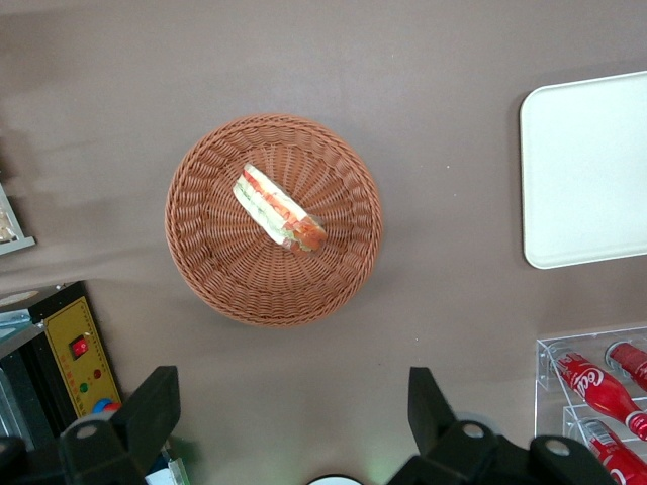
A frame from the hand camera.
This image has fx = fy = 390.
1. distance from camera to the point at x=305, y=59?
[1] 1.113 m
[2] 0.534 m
[2]
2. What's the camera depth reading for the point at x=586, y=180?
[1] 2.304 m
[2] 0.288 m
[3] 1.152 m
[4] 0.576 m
[4]
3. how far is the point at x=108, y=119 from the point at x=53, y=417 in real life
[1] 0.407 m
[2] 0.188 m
[1]
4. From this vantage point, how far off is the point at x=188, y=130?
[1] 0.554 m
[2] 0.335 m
[1]
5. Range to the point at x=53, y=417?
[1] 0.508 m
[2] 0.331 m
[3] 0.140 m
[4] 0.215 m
[1]
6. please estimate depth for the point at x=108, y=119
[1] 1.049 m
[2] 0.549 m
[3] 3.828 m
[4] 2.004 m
[2]
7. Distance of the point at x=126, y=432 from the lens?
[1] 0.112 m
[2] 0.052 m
[1]
